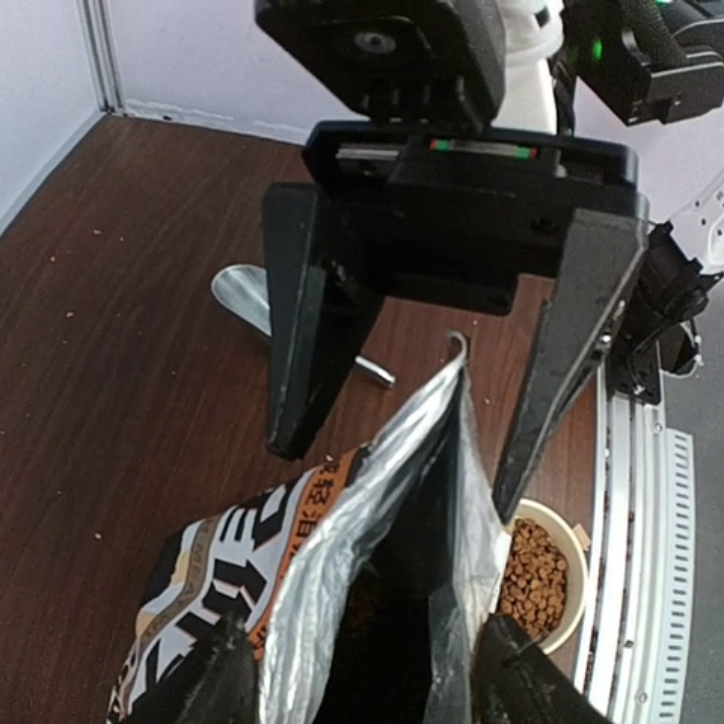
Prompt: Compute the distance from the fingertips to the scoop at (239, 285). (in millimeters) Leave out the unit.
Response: 370

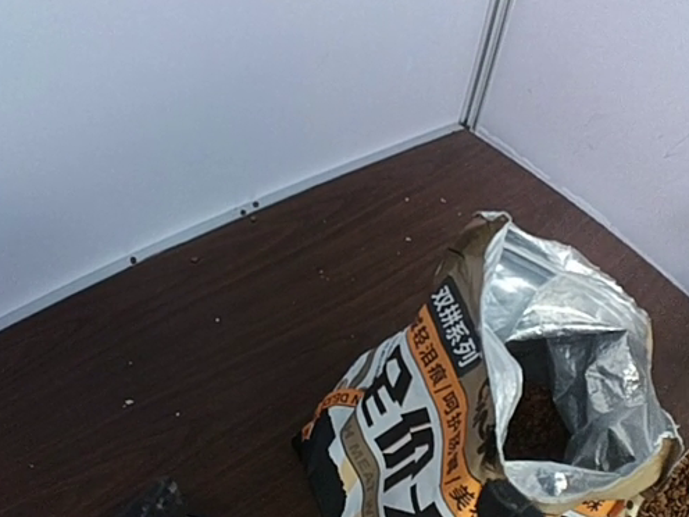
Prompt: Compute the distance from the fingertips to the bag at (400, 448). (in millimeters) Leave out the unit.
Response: 135

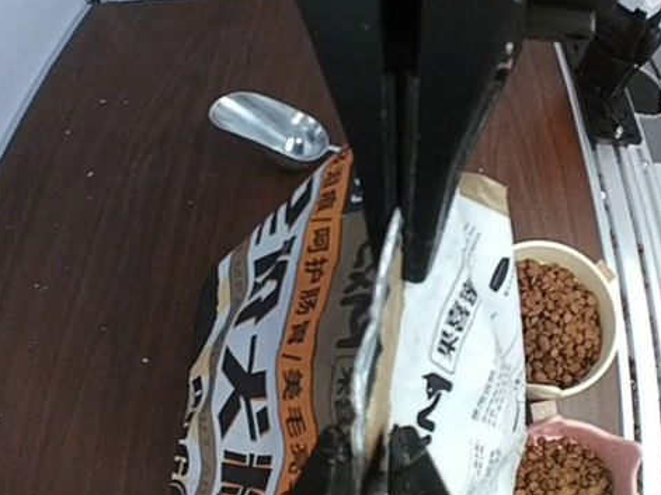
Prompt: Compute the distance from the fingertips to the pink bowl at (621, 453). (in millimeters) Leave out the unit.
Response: 283

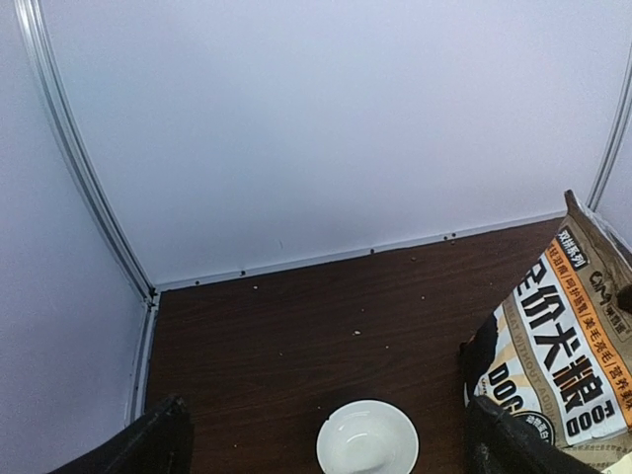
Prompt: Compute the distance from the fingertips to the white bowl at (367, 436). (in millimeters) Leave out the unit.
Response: 345

